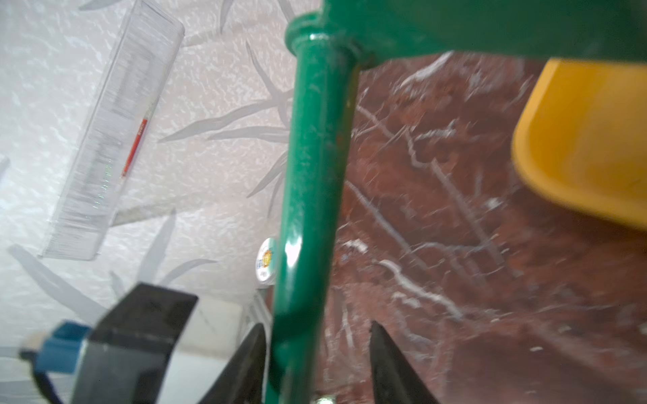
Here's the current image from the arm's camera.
What distance separates the surface at column 111, row 38 from the camera? Roughly is fine. Tell me briefly.
Answer: Somewhere near 365 millimeters.
Which would the camera see as farther away: the surface at column 122, row 287 or the surface at column 489, row 374? Answer in a sentence.
Answer: The surface at column 122, row 287 is the farther one.
From the camera's viewpoint, is the surface at column 104, row 261 closer in than the surface at column 420, row 242? (Y/N)
Answer: N
Let me check the distance from the surface at column 489, row 374 to the surface at column 497, row 244. Roughly is fine. Tell me briefly.
Answer: 111 millimeters
